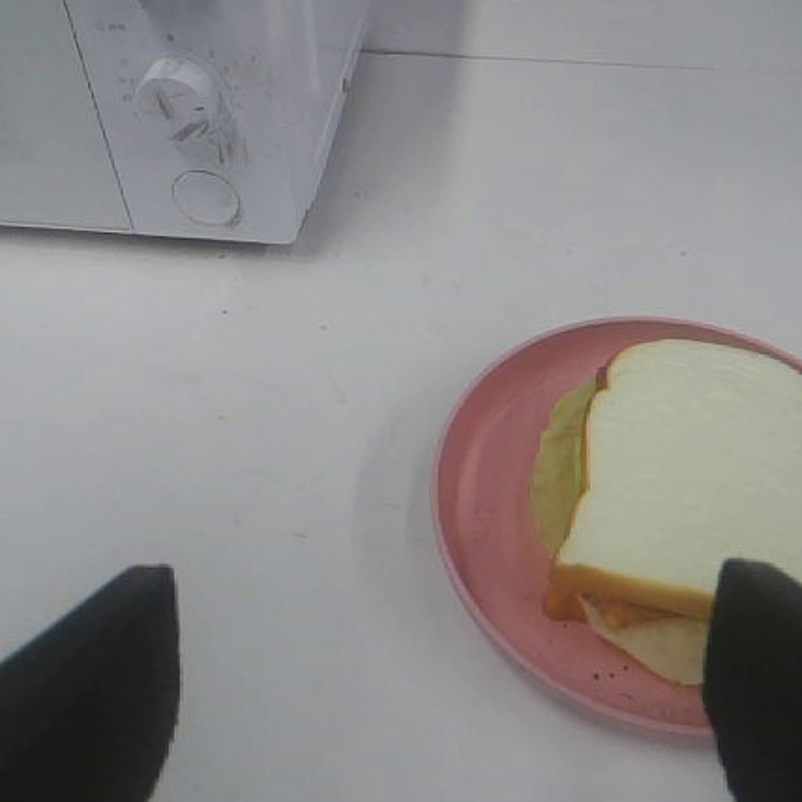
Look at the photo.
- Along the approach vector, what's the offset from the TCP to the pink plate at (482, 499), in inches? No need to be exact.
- ~11 in
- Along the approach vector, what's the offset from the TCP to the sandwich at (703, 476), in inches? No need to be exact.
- ~9 in
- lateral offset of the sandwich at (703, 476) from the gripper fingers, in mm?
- right by 110 mm
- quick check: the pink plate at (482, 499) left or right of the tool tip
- right
